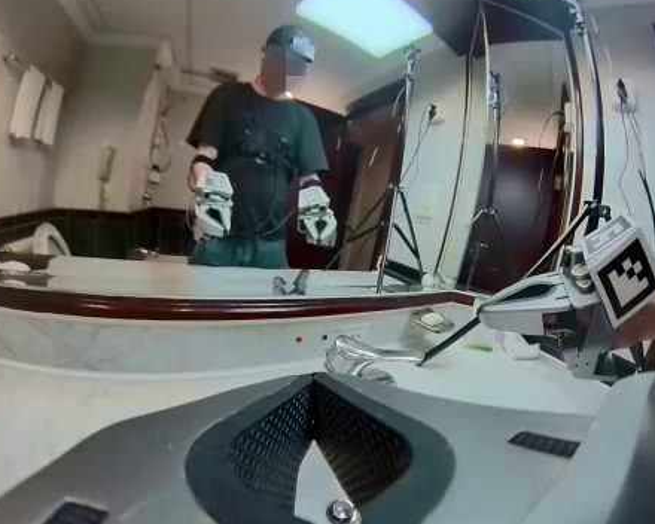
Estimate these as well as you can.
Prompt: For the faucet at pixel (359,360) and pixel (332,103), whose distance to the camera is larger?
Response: pixel (332,103)

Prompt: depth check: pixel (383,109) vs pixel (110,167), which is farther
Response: pixel (383,109)

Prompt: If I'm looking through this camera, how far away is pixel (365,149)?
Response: 173.1 centimetres

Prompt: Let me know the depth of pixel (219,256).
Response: 82.4 centimetres

